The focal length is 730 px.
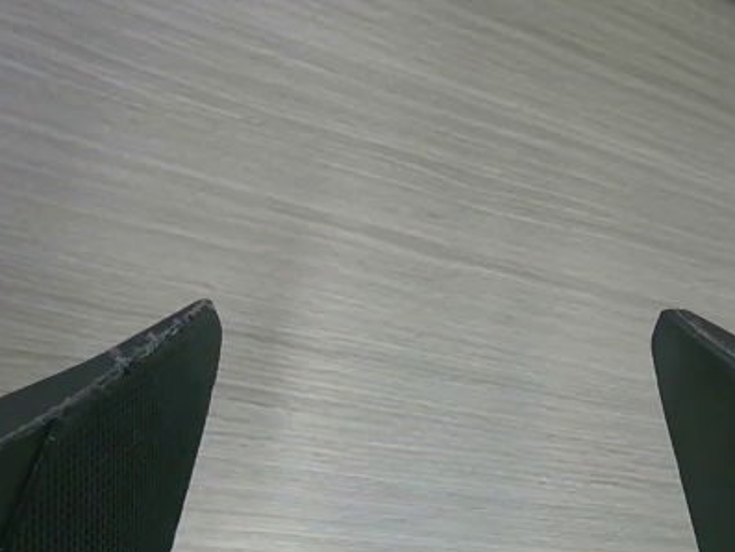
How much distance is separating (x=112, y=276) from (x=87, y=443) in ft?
0.870

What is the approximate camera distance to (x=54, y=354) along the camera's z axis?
1.114 feet

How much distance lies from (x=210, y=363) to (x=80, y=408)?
48mm

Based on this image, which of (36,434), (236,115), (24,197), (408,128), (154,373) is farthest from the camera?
(408,128)

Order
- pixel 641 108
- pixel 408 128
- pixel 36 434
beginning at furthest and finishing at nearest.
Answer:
pixel 641 108
pixel 408 128
pixel 36 434

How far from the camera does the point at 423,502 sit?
0.382m

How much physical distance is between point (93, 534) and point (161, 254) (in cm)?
26.8

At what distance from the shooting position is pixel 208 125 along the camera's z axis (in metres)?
0.372

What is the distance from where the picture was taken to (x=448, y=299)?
40.1 centimetres

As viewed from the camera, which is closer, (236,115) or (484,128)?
(236,115)

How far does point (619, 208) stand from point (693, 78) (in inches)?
4.81

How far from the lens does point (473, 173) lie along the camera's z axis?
41.5 cm

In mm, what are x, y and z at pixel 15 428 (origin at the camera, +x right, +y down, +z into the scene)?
(-40, 17, 89)

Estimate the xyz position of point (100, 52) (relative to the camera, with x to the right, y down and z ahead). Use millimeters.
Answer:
(-128, -108, 361)

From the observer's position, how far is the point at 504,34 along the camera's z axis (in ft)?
1.422

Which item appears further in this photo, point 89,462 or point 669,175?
point 669,175

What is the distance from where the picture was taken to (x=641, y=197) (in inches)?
17.73

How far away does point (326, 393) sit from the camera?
14.73 inches

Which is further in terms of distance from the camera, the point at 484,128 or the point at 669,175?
the point at 669,175

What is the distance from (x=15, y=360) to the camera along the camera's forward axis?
335 mm

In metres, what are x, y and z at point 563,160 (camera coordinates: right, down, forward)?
(0.121, -0.071, 0.435)

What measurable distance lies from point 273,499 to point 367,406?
0.205ft

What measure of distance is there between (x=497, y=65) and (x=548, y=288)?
13.8 cm
